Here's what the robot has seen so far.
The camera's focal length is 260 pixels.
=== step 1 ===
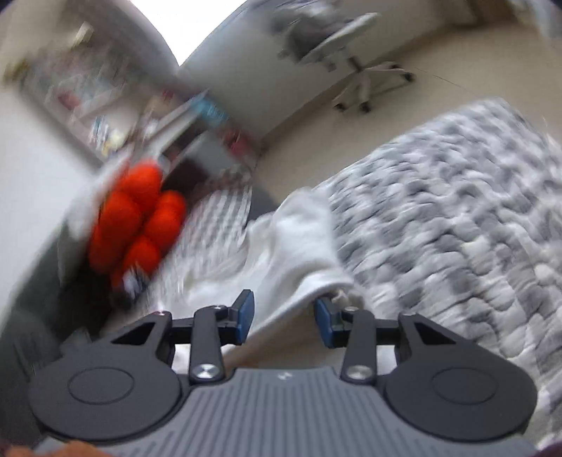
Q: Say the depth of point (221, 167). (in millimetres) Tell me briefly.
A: 822 mm from the camera.
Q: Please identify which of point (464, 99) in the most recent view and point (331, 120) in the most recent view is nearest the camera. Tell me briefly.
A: Point (464, 99) in the most recent view, it seems.
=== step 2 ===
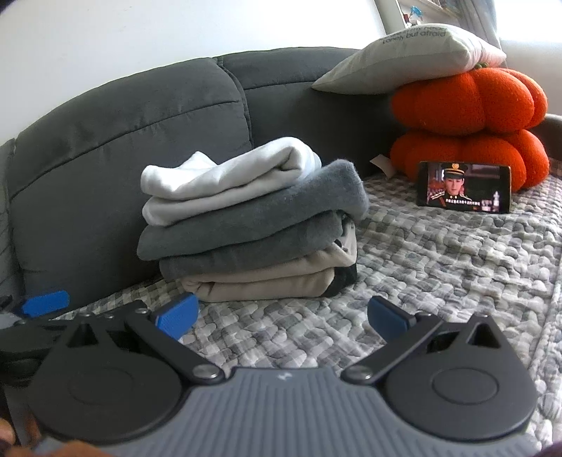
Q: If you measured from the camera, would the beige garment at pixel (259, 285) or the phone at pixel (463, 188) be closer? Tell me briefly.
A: The beige garment is in front.
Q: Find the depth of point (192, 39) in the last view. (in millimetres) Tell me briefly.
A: Approximately 587 mm.
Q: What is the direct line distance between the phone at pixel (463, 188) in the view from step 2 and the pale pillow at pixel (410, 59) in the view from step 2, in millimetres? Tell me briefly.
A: Just about 234 mm.
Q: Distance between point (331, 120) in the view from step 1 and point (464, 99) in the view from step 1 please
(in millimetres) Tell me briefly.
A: 929 mm
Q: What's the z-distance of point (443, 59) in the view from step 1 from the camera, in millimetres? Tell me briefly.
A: Point (443, 59) in the view from step 1 sits about 1127 mm away.
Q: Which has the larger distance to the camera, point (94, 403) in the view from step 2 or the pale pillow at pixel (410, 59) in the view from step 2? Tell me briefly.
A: That's the pale pillow at pixel (410, 59) in the view from step 2.
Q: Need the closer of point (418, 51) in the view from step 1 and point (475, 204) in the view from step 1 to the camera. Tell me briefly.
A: That would be point (475, 204) in the view from step 1.
